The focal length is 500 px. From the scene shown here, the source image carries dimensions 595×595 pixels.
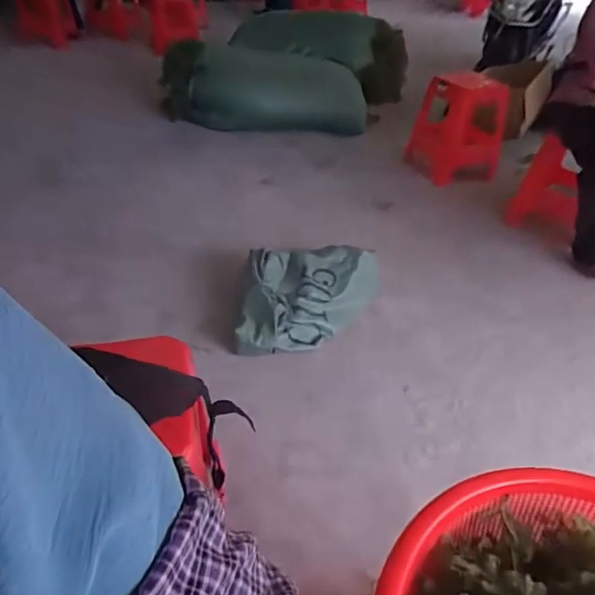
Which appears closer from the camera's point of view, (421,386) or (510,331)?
(421,386)

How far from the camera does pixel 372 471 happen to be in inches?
47.98

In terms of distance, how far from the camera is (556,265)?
189.4 centimetres

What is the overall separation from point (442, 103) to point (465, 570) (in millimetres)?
2296

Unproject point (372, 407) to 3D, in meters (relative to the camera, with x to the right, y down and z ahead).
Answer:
(0.205, 0.302, 1.370)

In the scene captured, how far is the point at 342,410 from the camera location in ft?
4.45

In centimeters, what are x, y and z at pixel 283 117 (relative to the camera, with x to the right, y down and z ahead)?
(-7.7, -100.5, 279.2)

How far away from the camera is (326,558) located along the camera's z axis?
1.05 meters

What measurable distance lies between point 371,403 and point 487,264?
2.835 ft

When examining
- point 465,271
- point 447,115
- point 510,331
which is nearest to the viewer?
point 510,331

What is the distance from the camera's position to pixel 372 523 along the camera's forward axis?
1107 mm

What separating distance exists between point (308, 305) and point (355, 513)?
64.7cm

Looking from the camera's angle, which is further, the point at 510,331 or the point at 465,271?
the point at 465,271

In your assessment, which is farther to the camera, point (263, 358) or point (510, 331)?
point (510, 331)

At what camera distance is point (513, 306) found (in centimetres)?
176.0

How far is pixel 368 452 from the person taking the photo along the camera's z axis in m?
1.26

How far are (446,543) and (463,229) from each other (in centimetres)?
173.8

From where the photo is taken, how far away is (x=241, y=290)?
1691mm

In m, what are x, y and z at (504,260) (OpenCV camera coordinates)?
(0.800, -0.144, 1.938)

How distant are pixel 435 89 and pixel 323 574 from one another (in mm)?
2109

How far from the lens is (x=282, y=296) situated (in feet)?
5.17

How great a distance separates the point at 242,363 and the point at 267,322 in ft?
0.45

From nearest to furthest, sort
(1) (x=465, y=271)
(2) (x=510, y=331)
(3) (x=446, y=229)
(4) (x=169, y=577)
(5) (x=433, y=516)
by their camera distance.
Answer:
(4) (x=169, y=577)
(5) (x=433, y=516)
(2) (x=510, y=331)
(1) (x=465, y=271)
(3) (x=446, y=229)
